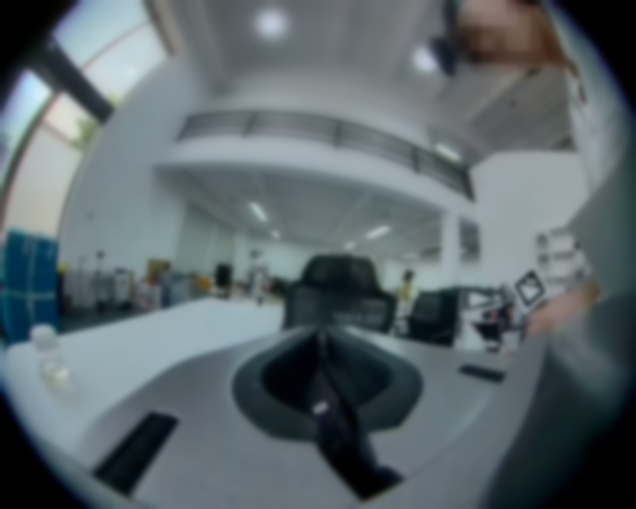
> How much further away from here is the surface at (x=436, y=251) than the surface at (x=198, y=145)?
~10 feet
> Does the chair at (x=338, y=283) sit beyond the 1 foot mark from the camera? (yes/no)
Yes
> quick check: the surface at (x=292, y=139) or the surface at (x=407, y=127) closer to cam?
The surface at (x=292, y=139)
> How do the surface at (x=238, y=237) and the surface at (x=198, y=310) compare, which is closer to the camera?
The surface at (x=198, y=310)
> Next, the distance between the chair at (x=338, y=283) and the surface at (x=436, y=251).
~19 feet
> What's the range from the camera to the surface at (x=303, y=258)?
~18 feet
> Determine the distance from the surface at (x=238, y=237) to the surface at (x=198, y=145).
~12 feet
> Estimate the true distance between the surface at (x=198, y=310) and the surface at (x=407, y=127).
~15 feet
